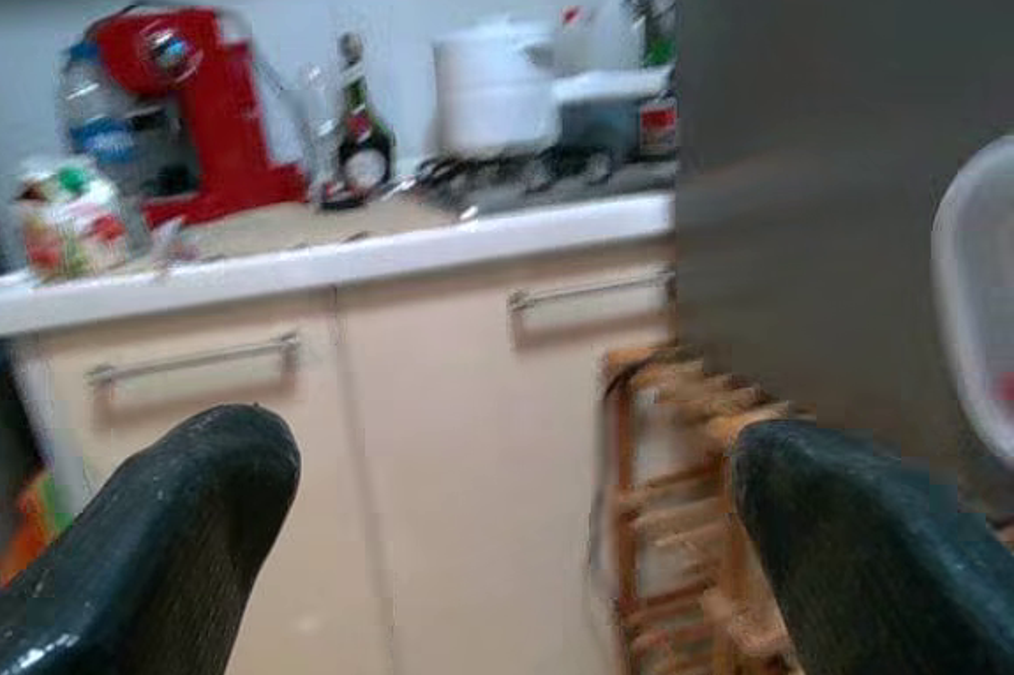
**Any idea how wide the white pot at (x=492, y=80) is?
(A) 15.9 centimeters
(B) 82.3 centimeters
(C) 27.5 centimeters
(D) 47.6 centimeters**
(A) 15.9 centimeters

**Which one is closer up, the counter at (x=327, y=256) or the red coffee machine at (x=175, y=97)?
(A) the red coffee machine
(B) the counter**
(B) the counter

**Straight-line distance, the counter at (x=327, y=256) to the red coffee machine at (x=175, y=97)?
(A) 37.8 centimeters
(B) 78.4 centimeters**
(A) 37.8 centimeters

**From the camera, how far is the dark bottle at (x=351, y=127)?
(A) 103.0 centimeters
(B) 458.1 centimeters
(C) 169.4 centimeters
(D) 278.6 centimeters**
(A) 103.0 centimeters

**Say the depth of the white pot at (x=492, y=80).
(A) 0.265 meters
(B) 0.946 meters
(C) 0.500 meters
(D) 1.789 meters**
(B) 0.946 meters

